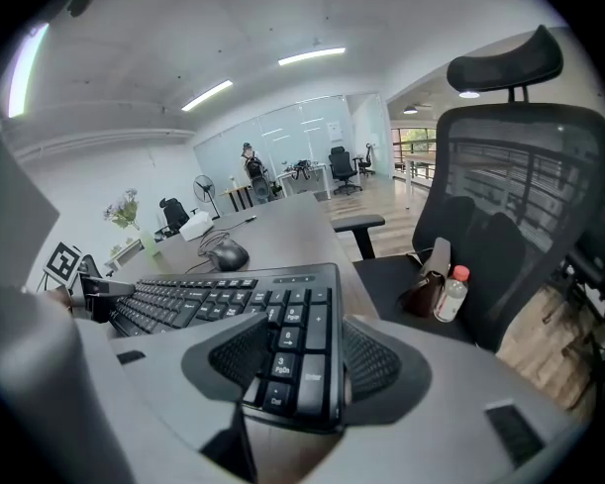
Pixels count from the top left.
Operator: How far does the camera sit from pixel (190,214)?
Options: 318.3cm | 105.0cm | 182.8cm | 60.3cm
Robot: 318.3cm
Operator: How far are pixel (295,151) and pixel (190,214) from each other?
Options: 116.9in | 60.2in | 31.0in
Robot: 116.9in
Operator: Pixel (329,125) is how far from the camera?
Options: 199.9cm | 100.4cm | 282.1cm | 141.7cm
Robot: 282.1cm
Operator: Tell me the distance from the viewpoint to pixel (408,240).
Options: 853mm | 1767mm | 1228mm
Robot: 1228mm
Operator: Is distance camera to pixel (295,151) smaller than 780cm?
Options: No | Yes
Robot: Yes
